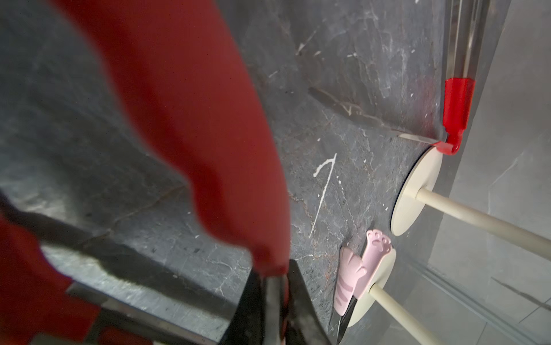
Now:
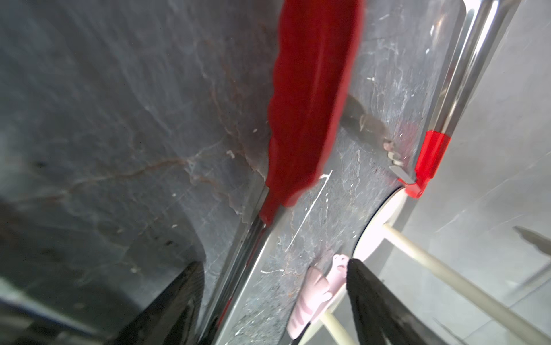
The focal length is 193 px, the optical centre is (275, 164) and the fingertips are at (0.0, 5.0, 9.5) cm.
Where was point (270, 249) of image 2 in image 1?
[292, 239]
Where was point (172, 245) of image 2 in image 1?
[200, 251]
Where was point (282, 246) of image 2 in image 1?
[304, 233]
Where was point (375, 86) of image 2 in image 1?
[360, 59]
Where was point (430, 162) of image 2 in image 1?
[458, 113]
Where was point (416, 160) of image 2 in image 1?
[441, 114]
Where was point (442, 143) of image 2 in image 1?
[467, 88]
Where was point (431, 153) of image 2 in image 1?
[456, 103]
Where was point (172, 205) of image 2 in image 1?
[190, 221]
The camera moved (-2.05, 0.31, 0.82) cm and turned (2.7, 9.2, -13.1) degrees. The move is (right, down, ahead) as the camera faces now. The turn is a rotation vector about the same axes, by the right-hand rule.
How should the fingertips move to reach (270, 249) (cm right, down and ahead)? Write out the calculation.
Same point in image 1: (292, 239)
Lens distortion: small
With the camera's turn undone = (292, 239) rotated by (-2.7, -9.2, 13.1) degrees = (242, 248)
Shift in x = 242 - 270 = -28 px
Pixels from centre = 242 - 275 = -33 px
Depth = (focal length × move right - pixels from centre × move ahead) / shift = (193 × (-2.05) - (-33) × 0.82) / (-28) = (-395.65 - (-27.06)) / (-28) = -368.59 / (-28) = 13.2 cm
Right of the camera ≈ -0.3 cm
Down from the camera ≈ 5.4 cm
From the fingertips = (right, down, depth) - fingertips = (-0.3, 5.4, 13.2) - (0.0, 5.0, 9.5) = (-0.3, 0.4, 3.7) cm
Between the fingers? no
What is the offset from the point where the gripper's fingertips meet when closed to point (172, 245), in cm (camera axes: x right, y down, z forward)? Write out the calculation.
Same point in image 1: (200, 251)
Lens distortion: small
With the camera's turn undone = (200, 251) rotated by (-2.7, -9.2, 13.1) degrees = (138, 245)
Shift in x = 138 - 172 = -34 px
Pixels from centre = 138 - 275 = -137 px
Depth = (focal length × move right - pixels from centre × move ahead) / shift = (193 × (-2.05) - (-137) × 0.82) / (-34) = (-395.65 - (-112.34)) / (-34) = -283.31 / (-34) = 8.3 cm
Right of the camera ≈ -4.4 cm
Down from the camera ≈ 3.3 cm
From the fingertips = (right, down, depth) - fingertips = (-4.4, 3.3, 8.3) - (0.0, 5.0, 9.5) = (-4.4, -1.7, -1.2) cm
Between the fingers? no
